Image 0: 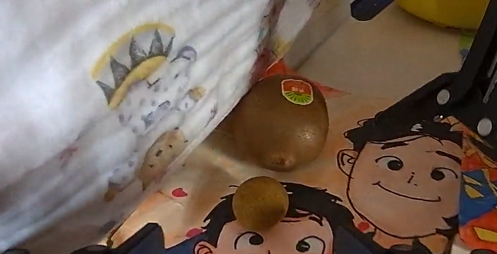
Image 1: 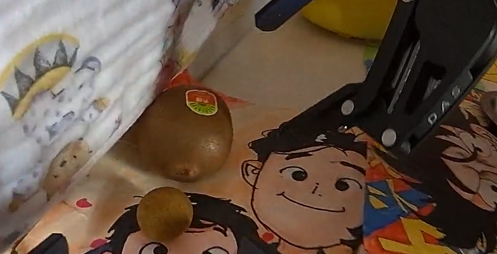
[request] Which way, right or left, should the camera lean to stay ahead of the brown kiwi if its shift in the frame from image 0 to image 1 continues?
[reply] left
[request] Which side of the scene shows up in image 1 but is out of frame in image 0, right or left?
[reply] right
